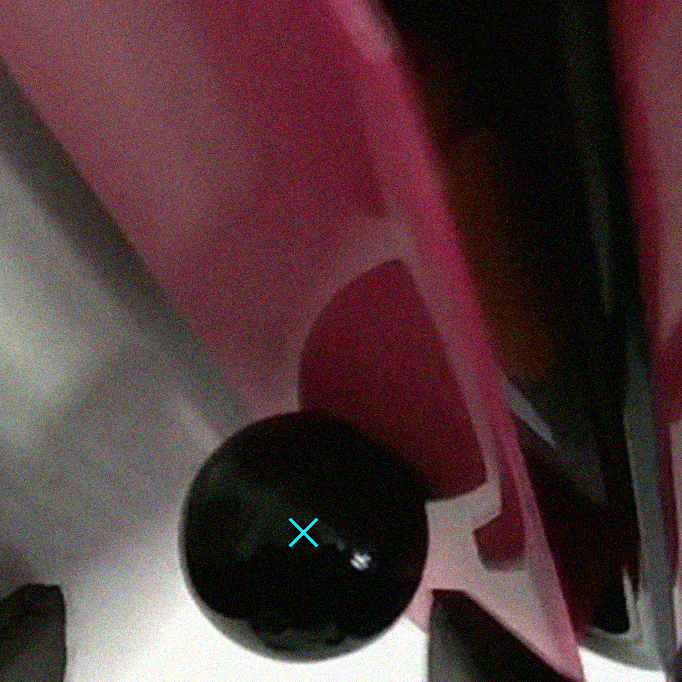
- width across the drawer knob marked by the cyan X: 2.9 cm
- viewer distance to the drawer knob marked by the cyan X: 11.7 cm
